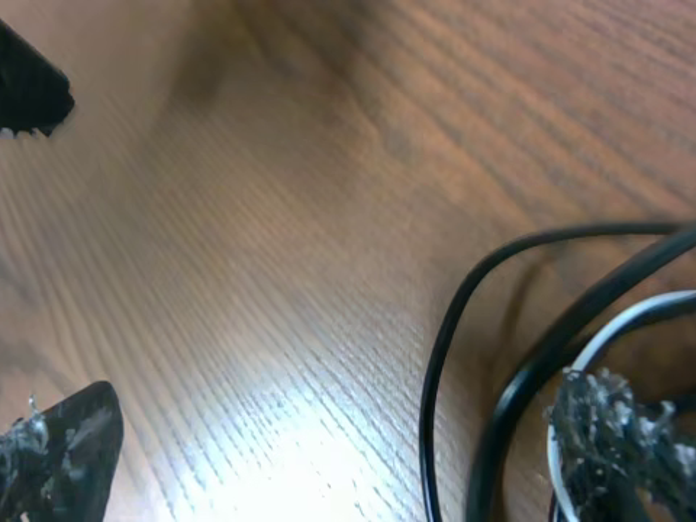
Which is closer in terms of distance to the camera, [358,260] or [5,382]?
[358,260]

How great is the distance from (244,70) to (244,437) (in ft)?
0.586

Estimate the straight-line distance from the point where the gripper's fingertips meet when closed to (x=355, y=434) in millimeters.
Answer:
85

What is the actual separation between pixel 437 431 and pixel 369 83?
0.150 m

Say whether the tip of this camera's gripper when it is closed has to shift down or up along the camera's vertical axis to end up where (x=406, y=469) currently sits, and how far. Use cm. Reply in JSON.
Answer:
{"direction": "down", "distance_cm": 3.9}

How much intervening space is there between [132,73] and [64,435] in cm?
25.2

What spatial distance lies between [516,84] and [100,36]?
257mm

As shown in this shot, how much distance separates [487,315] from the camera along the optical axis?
0.171 meters

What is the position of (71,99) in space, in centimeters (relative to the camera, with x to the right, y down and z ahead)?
(-8.0, -4.7, 13.2)

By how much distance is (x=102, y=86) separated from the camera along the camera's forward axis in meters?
0.277

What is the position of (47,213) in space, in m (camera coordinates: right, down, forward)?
(-0.174, -0.027, 0.263)

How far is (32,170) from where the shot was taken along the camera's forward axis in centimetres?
27.8

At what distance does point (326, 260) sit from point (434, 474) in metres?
0.090

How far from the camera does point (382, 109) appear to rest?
0.208m

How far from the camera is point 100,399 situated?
0.292ft

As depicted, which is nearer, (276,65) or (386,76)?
(386,76)

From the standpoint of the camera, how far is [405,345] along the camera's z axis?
0.582 ft

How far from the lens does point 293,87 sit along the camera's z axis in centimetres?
22.7

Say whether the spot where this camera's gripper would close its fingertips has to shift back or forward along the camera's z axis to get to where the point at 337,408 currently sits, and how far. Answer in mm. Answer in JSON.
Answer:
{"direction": "forward", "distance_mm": 85}

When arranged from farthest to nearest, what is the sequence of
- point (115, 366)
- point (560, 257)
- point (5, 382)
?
point (5, 382)
point (115, 366)
point (560, 257)

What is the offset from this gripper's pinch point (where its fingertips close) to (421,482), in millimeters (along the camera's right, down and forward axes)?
(30, 42, 68)

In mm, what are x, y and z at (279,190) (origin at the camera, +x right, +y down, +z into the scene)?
(-32, -32, 214)

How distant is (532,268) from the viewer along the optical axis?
170 millimetres

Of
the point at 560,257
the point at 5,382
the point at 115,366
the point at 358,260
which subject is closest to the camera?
the point at 560,257

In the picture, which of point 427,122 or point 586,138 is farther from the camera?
point 427,122

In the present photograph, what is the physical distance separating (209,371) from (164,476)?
4.7cm

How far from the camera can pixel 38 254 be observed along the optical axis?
0.257 metres
